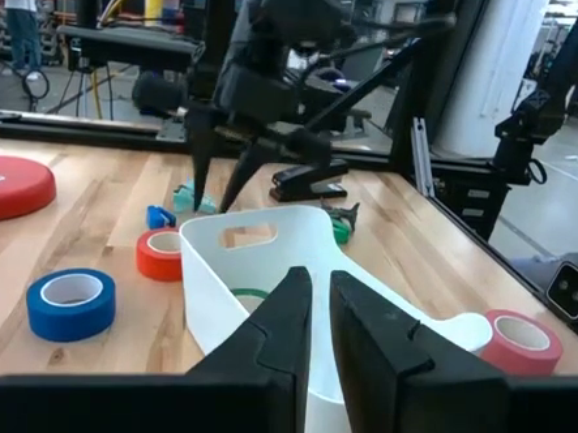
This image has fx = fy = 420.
The side offset from the fingertips to the roll at pixel (71, 299) works out to 0.18 m to the left.
Relative to the camera, the roll at pixel (71, 299) sits at a depth of 0.33 m.
From the hand camera's perspective, the roll at pixel (71, 299) is offset from the gripper centerline by 0.12 m down.
